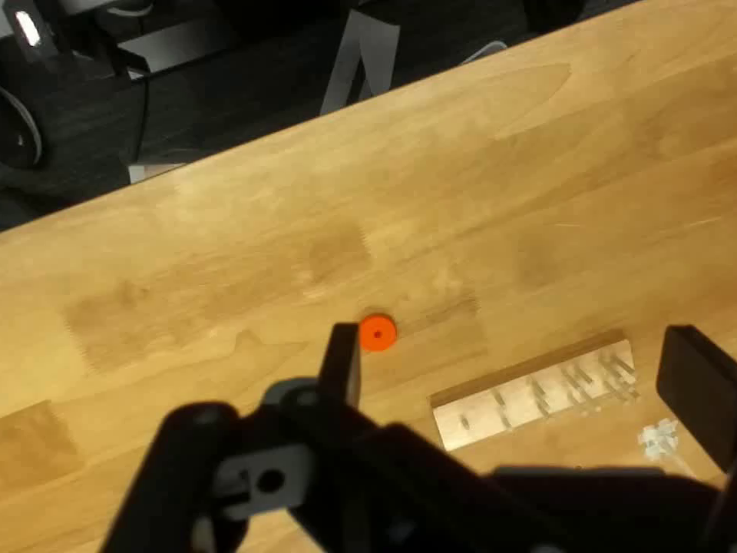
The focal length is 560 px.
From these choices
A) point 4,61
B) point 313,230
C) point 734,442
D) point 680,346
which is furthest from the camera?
point 4,61

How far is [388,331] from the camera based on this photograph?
0.54 metres

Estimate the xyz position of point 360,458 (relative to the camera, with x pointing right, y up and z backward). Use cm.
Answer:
(-0.1, -2.9, -9.0)

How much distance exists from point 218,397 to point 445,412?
22.2 centimetres

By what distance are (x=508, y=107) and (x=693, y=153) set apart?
7.59 inches

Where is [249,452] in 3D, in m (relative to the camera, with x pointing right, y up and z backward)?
(-0.023, -0.034, -0.111)

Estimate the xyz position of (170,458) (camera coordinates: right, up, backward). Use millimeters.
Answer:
(-34, -31, -98)

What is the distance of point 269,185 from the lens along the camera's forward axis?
49.5 cm

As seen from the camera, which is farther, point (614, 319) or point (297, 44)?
point (297, 44)

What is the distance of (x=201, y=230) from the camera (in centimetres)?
50.1

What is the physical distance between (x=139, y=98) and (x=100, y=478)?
857 millimetres

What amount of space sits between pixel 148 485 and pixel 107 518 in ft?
1.85

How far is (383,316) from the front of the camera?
535 millimetres

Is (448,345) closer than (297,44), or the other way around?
(448,345)

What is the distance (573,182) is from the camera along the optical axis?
0.52 meters

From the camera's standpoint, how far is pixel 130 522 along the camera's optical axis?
85 millimetres

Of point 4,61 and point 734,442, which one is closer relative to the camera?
point 734,442

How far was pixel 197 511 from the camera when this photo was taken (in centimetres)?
8.6

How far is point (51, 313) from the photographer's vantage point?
0.51 meters

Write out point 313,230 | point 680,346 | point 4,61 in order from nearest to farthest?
point 680,346 < point 313,230 < point 4,61

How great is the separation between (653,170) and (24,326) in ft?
1.93

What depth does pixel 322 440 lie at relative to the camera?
10.2cm

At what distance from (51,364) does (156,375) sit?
0.09 meters
